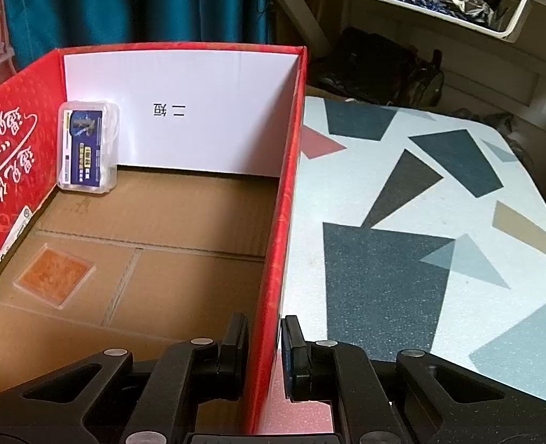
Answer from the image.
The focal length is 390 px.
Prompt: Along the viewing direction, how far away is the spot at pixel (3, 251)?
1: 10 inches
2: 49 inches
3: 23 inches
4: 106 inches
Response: 1: 10 inches

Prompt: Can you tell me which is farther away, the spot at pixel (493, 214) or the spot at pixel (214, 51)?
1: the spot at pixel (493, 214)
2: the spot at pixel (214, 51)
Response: 1: the spot at pixel (493, 214)

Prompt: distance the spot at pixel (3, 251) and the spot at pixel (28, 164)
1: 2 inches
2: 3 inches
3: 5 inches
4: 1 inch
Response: 2: 3 inches

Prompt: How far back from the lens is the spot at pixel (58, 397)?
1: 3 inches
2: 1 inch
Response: 1: 3 inches

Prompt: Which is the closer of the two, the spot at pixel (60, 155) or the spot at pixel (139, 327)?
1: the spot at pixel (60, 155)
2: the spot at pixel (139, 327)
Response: 2: the spot at pixel (139, 327)

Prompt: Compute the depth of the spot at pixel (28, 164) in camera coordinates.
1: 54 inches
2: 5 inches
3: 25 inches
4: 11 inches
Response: 4: 11 inches

